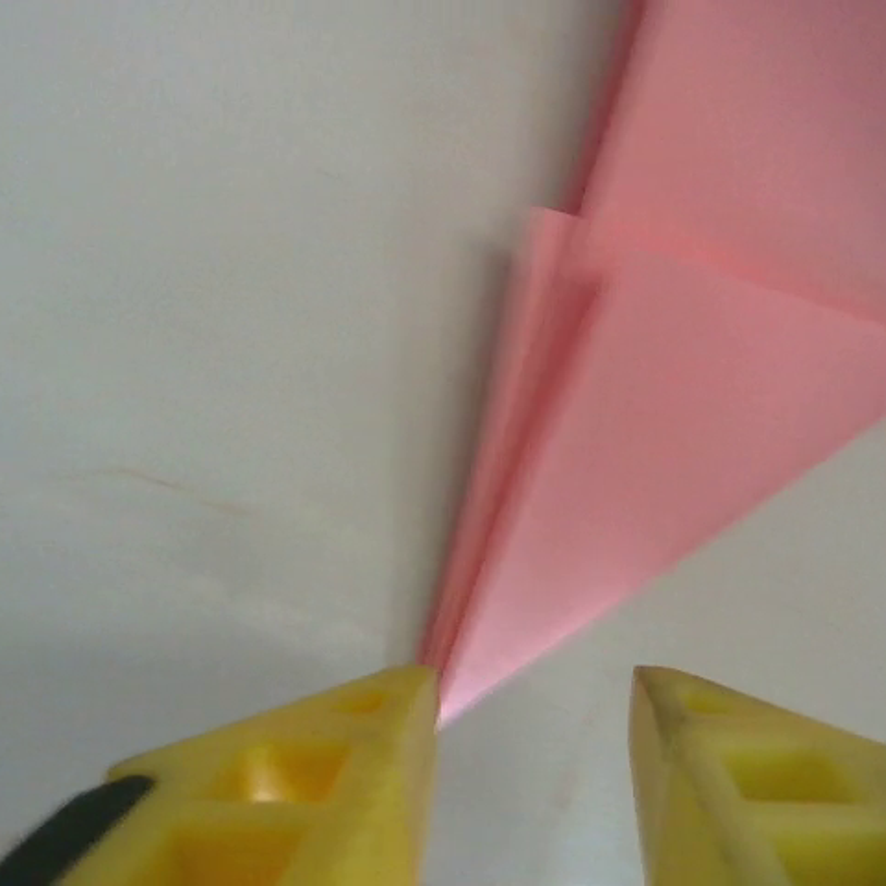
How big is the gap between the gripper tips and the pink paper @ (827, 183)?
Roughly 10.3 cm.
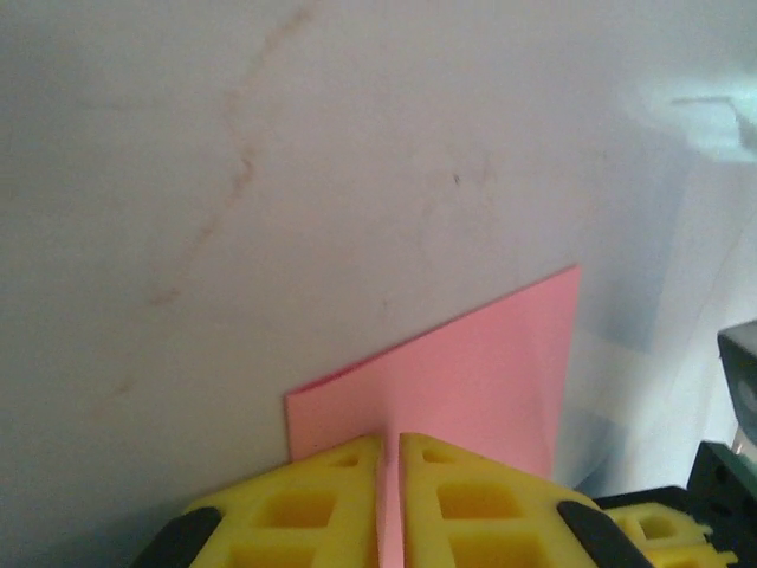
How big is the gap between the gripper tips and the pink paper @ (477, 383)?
Roughly 3.2 cm.
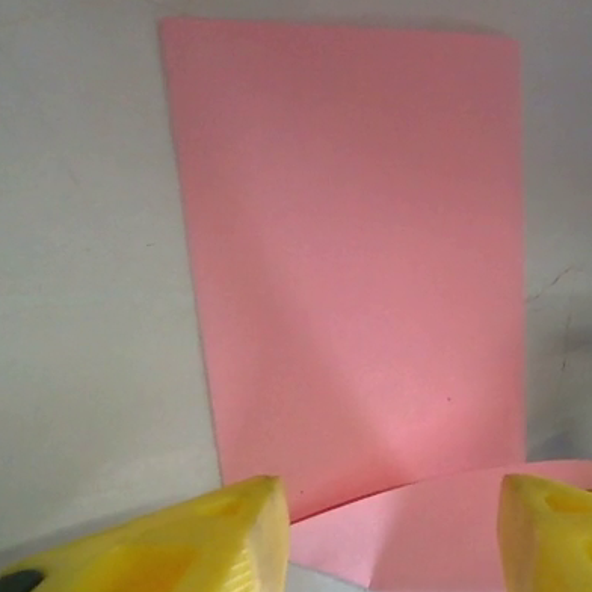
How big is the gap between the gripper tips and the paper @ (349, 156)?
Roughly 6.9 cm.
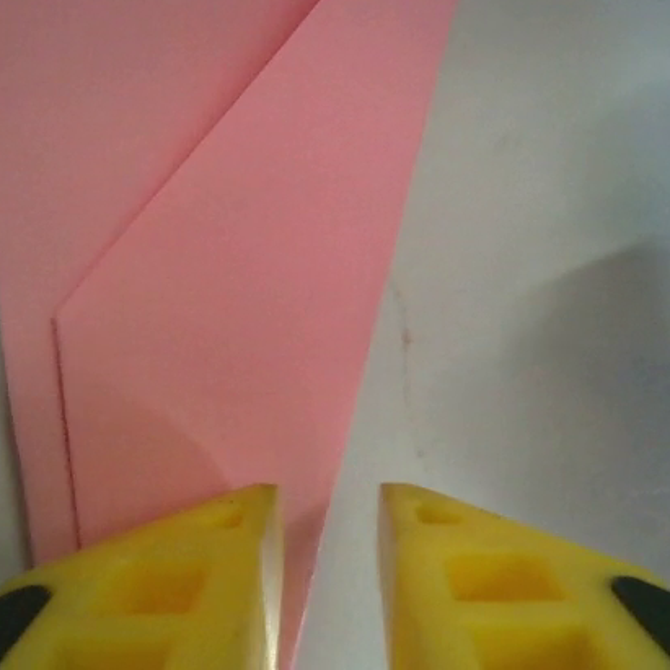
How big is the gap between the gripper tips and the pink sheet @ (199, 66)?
Roughly 6.6 cm.
